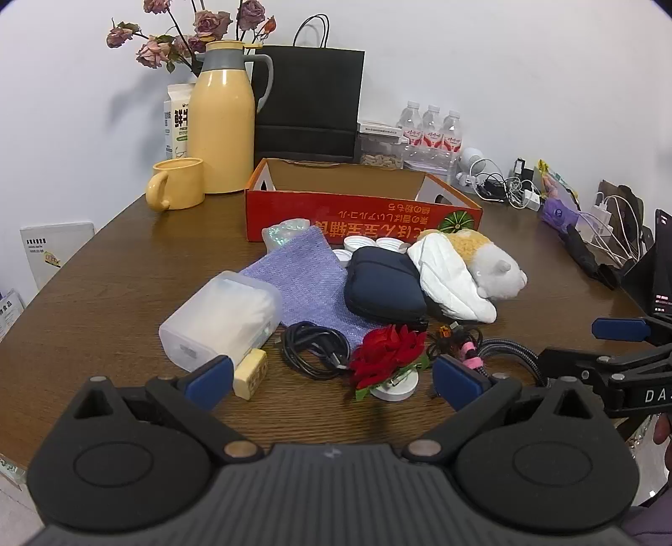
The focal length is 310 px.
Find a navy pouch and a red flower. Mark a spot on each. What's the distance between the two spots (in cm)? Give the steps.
Navy pouch: at (382, 290), depth ≈ 26.2 cm
Red flower: at (387, 349), depth ≈ 19.4 cm
Gap across the image ≈ 3.6 cm
Depth gap = 26.2 - 19.4 = 6.8 cm
Total distance = sqrt(gap across the image^2 + depth gap^2) = sqrt(3.6^2 + 6.8^2) = 7.7 cm
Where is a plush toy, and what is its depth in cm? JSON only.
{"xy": [487, 265], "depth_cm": 30.7}
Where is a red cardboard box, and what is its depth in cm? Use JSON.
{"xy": [361, 219], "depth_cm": 39.7}
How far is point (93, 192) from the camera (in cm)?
74.6
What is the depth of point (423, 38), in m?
0.64
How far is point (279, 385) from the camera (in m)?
0.21
